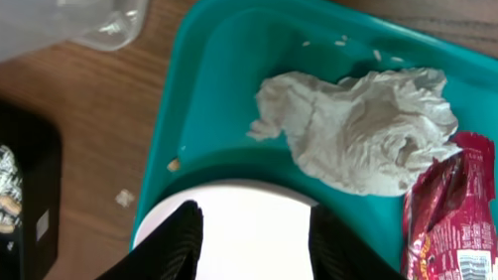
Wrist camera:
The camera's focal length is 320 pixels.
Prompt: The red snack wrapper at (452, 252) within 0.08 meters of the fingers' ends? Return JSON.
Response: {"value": false}

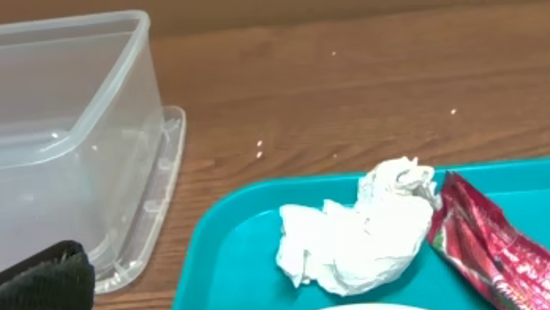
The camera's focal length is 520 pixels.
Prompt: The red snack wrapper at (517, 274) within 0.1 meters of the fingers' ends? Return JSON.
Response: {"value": false}

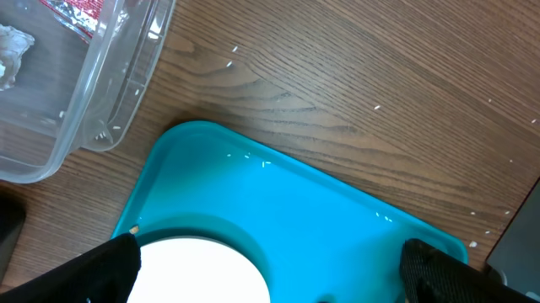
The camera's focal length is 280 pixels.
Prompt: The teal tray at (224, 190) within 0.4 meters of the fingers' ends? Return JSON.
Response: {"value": true}

